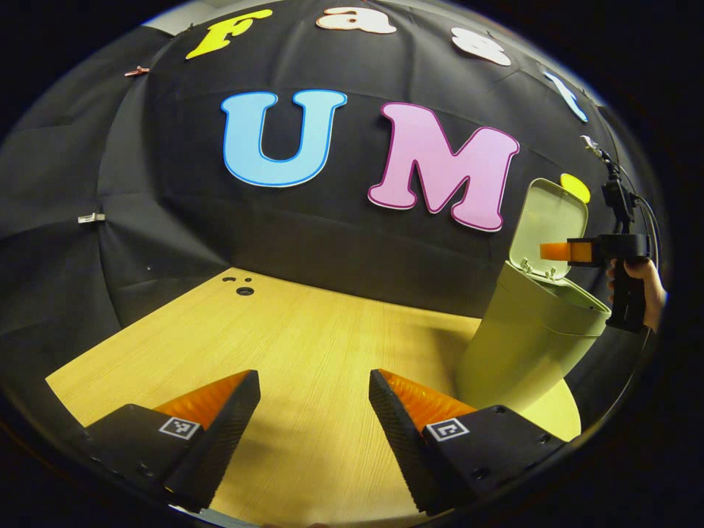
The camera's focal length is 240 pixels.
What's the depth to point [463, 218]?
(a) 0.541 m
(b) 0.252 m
(a) 0.541 m
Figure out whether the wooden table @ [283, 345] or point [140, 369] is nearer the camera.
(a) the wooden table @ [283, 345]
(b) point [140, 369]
(b) point [140, 369]
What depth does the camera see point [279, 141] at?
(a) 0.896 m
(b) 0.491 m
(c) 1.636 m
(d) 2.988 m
(b) 0.491 m
